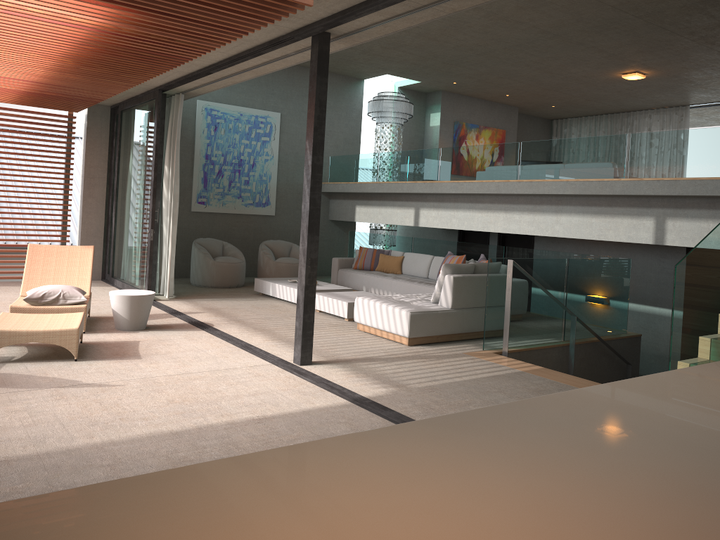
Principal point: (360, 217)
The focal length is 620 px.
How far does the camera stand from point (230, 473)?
1081mm

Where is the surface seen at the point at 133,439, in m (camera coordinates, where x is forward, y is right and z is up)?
(3.62, -1.32, -1.29)

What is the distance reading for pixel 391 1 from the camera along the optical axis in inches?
176

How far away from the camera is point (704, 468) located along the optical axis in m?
1.23

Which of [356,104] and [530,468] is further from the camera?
[356,104]

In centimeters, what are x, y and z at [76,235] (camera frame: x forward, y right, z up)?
(1329, -607, -39)

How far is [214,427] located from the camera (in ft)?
12.7

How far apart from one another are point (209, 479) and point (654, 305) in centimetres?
928

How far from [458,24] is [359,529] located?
30.2 ft

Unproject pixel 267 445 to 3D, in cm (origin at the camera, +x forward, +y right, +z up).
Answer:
(364, -54, -133)

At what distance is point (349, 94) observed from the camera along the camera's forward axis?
43.9ft

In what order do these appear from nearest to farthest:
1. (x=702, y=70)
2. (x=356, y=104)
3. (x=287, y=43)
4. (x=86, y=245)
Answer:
1. (x=287, y=43)
2. (x=86, y=245)
3. (x=702, y=70)
4. (x=356, y=104)

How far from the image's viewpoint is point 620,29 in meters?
9.15

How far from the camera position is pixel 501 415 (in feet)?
4.89

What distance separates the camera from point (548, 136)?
17.4 meters

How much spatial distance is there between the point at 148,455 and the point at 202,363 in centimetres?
203

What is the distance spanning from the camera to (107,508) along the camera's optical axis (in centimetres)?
94

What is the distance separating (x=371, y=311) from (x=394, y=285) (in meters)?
2.46

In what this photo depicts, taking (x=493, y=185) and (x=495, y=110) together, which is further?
(x=495, y=110)

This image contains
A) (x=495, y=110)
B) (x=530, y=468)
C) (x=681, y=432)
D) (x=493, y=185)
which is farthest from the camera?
(x=495, y=110)

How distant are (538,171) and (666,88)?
5.88 metres

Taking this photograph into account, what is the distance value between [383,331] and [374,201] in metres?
5.31

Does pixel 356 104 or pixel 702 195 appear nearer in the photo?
pixel 702 195
